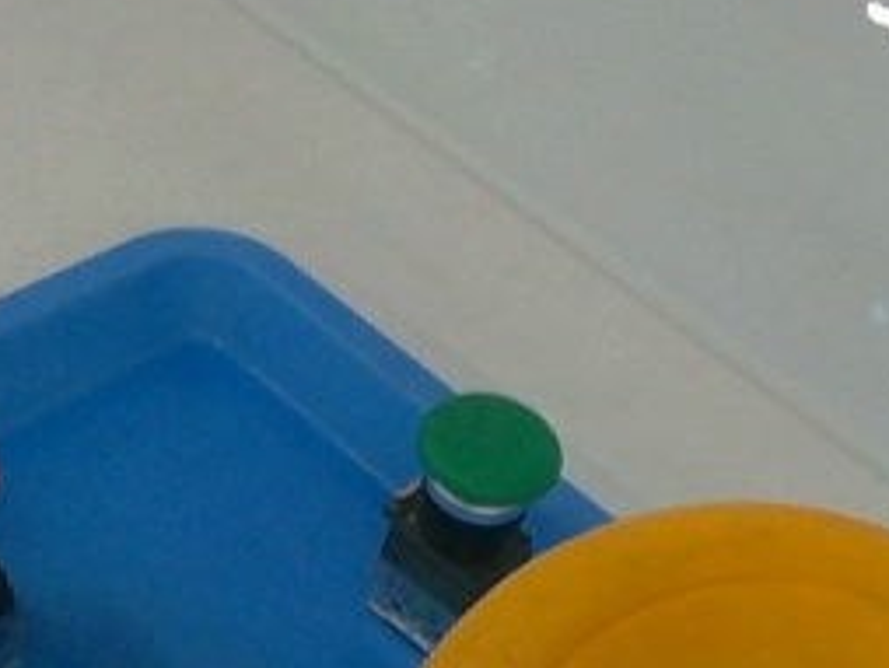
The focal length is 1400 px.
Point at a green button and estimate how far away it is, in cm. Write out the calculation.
Pixel: (488, 449)
Edge pixels: (418, 449), (558, 449)
Apparent size = 558 - 418 = 140 px
True size ≈ 3.6 cm
Distance from the camera = focal length × true size / apparent size = 1400 × 3.6 / 140 = 36.0 cm
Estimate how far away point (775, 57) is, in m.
0.51
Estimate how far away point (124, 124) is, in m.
0.55
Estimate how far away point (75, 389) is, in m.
0.44
